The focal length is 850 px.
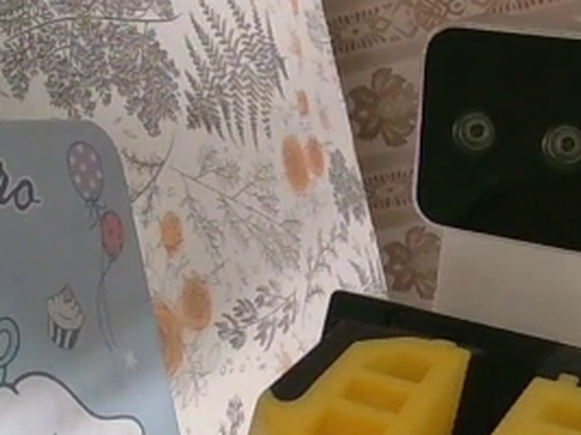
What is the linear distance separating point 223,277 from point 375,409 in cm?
33.8

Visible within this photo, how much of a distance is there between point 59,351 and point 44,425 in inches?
0.77

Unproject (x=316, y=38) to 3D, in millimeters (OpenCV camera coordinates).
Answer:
(21, -138, 664)

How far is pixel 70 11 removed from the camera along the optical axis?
0.38 m

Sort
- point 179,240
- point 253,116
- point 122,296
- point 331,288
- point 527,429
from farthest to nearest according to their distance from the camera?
1. point 331,288
2. point 253,116
3. point 179,240
4. point 122,296
5. point 527,429

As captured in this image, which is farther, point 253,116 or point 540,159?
point 253,116

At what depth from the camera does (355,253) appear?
66.6 cm

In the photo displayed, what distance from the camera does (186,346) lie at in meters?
0.42

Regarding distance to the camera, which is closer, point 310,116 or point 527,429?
point 527,429

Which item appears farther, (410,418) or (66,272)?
(66,272)

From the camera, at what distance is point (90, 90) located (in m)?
0.39

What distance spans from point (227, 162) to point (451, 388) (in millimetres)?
361

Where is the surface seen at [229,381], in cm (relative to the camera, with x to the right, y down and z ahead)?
(-3.2, 8.7, 45.0)

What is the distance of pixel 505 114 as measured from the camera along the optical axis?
0.527ft

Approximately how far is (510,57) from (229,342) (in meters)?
0.32

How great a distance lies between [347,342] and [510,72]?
5.9cm

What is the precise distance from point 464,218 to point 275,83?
16.47 inches

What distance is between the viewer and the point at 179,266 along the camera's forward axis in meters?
0.42

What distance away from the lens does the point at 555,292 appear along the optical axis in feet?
0.57

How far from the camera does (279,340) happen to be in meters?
0.52

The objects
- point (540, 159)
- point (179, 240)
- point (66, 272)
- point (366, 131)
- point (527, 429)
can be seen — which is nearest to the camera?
point (527, 429)

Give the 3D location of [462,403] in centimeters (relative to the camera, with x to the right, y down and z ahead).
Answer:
(3.4, 3.7, 16.4)

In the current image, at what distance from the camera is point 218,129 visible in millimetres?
491
